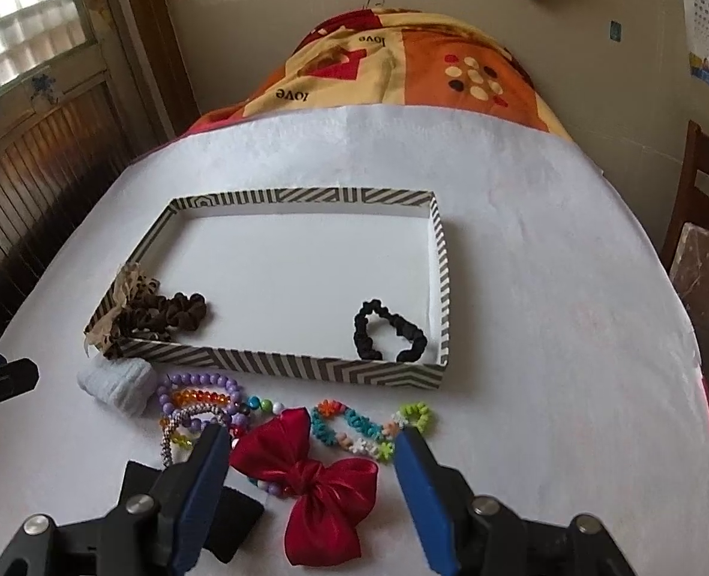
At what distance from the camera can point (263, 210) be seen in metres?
0.440

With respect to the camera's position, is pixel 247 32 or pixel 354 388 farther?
pixel 247 32

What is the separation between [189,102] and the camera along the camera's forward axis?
821mm

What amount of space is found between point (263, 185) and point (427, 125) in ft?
0.816

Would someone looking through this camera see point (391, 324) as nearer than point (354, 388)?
No

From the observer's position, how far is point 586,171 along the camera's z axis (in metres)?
0.455

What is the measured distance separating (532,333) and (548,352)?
2.3cm

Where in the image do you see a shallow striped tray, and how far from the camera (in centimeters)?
(302,370), 26.9 centimeters

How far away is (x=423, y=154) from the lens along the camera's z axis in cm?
47.3

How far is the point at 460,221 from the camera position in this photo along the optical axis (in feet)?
1.368

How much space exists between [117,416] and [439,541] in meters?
0.303

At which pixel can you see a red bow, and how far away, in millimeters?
[320,478], 205 millimeters

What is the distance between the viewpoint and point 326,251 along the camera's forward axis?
0.386 metres

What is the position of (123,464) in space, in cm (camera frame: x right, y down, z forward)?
(-18.7, 14.0, 23.0)

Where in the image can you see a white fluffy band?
[119, 385]

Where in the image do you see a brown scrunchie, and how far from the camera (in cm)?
(173, 310), 30.9 cm

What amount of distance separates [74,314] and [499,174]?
574 millimetres

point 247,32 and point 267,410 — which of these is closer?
point 267,410

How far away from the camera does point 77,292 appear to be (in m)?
0.377

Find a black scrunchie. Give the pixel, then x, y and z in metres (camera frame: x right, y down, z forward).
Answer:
[388, 329], at (0.030, 0.035, 0.311)

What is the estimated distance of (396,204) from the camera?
41.5cm

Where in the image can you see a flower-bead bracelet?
[361, 427]

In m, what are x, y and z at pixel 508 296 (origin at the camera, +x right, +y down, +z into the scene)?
(0.150, 0.005, 0.336)
